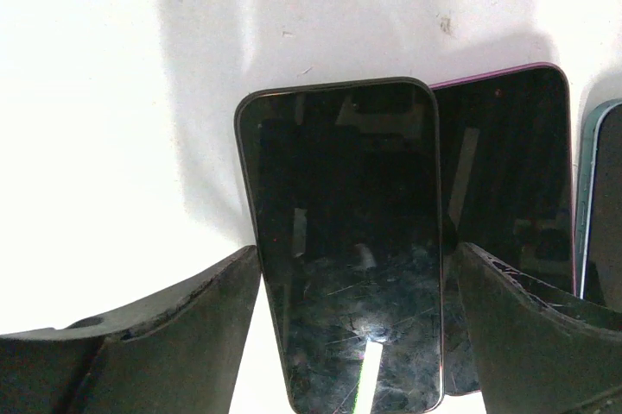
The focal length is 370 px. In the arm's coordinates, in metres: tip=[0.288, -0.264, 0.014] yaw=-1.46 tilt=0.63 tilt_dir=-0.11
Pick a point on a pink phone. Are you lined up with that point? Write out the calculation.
Pink phone: pixel (511, 172)
Where the gripper would land if lowered vertically: (356, 251)
Error right in the picture ≈ 0.064 m
Error up in the picture ≈ 0.031 m
Picture right, in the arm's axes = (cos(yaw), sin(yaw)) = (cos(-1.46), sin(-1.46)) = (0.111, -0.994)
Picture up, in the arm's axes = (-sin(yaw), cos(yaw)) = (0.994, 0.111)
Move = error right × picture right + error up × picture up = 0.064 × (0.111, -0.994) + 0.031 × (0.994, 0.111) = (0.038, -0.060) m
New position = tip + move = (0.288, -0.264) + (0.038, -0.060) = (0.326, -0.324) m
Length of the move = √(0.038² + (-0.060)²) = 0.071 m
Lined up (within 0.02 m)? 0.071 ≥ 0.02, so no
